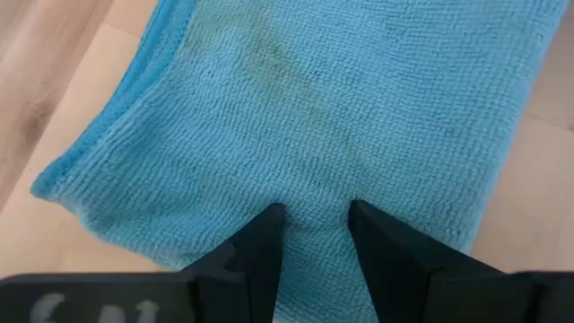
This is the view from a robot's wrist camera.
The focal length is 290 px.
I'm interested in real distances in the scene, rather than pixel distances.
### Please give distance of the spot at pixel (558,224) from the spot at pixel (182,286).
11.8 cm

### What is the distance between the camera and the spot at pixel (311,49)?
11.5 cm

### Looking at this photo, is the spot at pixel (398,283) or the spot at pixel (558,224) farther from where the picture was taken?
the spot at pixel (558,224)

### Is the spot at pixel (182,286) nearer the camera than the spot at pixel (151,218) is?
yes

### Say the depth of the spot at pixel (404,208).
10.2 cm

